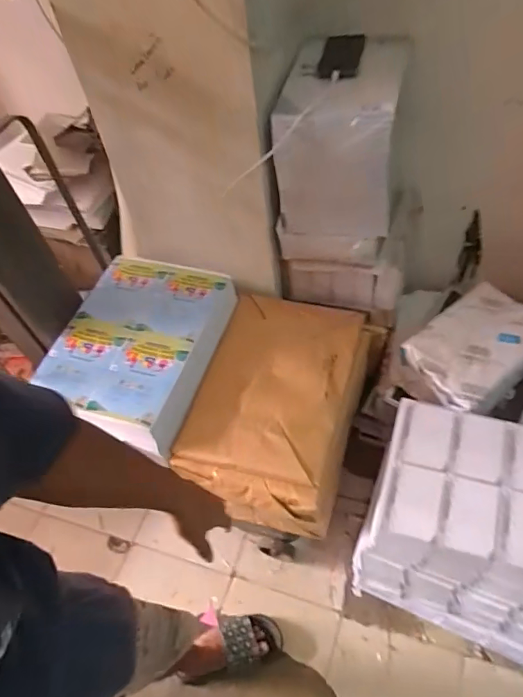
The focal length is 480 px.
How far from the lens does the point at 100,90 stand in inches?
39.68

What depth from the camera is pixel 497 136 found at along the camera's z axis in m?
1.16

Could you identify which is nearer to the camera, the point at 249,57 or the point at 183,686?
the point at 249,57

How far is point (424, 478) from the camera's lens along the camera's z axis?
0.91m

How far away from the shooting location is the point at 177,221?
1.19 metres

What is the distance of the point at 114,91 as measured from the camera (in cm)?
99.9

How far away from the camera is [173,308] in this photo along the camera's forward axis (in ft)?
3.73

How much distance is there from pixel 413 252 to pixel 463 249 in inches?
5.24

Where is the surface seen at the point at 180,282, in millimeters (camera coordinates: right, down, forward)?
(-191, -151, 1185)

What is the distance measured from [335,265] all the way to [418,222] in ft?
1.10

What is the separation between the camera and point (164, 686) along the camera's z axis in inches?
41.22

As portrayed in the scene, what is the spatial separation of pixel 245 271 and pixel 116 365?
0.41 m

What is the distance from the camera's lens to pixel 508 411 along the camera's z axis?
1161 millimetres

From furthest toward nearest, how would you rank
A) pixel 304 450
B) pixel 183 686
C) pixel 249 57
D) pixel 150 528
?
1. pixel 150 528
2. pixel 183 686
3. pixel 304 450
4. pixel 249 57

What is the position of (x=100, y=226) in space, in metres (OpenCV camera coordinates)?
(-0.450, -0.333, 1.423)

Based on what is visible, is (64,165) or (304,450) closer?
(304,450)

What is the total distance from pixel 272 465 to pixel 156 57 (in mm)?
755

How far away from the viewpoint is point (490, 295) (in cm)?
120.1

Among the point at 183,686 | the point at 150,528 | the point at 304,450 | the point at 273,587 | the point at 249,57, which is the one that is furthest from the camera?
the point at 150,528

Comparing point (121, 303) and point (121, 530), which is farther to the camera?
point (121, 530)

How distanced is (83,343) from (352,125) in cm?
71.0

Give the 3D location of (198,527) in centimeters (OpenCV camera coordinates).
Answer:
(-8.0, 23.0, 58.8)

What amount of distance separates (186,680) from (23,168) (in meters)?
1.37
